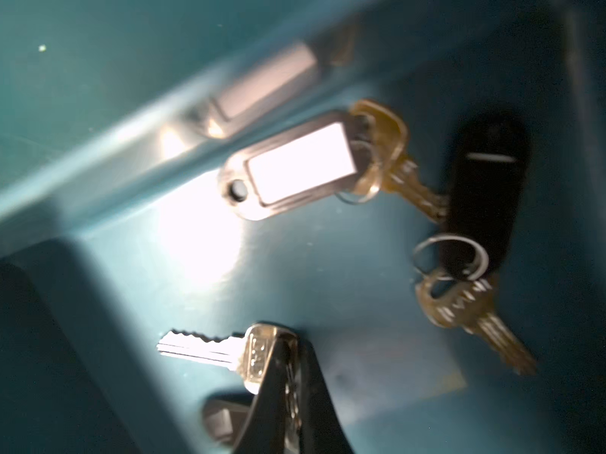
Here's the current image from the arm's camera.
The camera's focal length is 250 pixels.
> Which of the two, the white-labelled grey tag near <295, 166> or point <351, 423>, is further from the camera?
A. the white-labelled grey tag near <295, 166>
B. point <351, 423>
B.
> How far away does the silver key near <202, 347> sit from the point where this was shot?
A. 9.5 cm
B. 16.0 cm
A.
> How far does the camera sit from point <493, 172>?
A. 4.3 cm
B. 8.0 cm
B.
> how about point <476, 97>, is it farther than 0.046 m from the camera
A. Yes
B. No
A.
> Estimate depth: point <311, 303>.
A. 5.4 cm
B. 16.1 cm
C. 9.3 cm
C.
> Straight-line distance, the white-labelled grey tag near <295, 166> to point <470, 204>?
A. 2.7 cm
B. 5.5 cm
B.
